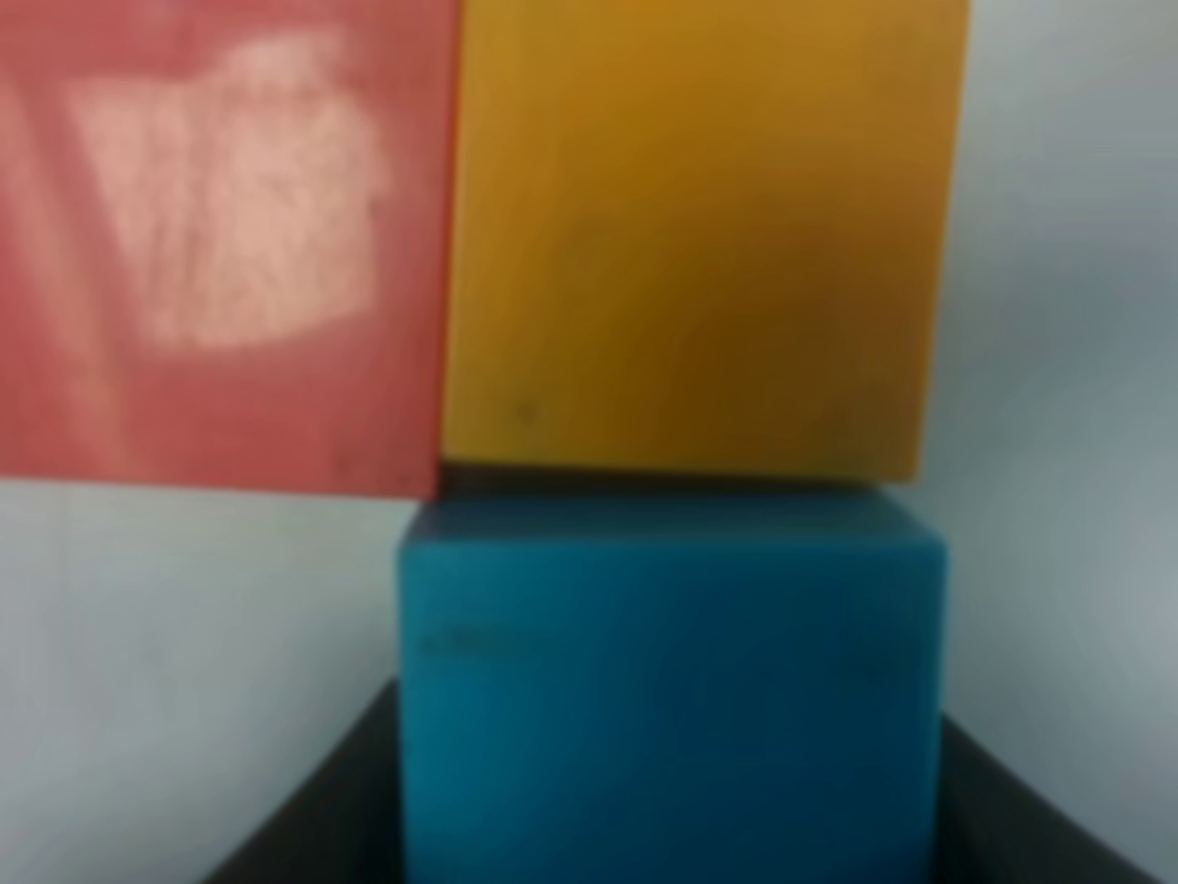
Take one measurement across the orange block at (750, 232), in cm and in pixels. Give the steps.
Actual span ≈ 3.9 cm
Edges: (457, 219), (941, 241)
Span in the image = √((941 - 457)² + (241 - 219)²) = 484 px
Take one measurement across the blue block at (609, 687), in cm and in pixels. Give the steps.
Actual span ≈ 4.2 cm
Edges: (402, 687), (937, 687)
Span in the image = 937 - 402 = 535 px
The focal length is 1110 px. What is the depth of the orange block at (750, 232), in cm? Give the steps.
Distance = focal length · actual span / span in the image = 1110 · 3.9 / 484 = 8.9 cm
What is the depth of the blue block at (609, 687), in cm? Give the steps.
Distance = focal length · actual span / span in the image = 1110 · 4.2 / 535 = 8.7 cm
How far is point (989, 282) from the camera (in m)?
0.135
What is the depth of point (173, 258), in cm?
8.6
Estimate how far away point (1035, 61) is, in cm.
13.2
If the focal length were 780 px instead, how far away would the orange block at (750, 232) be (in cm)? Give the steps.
Distance = focal length · actual span / span in the image = 780 · 3.9 / 484 = 6.3 cm
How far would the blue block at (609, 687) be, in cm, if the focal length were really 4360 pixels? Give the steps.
Distance = focal length · actual span / span in the image = 4360 · 4.2 / 535 = 34.2 cm
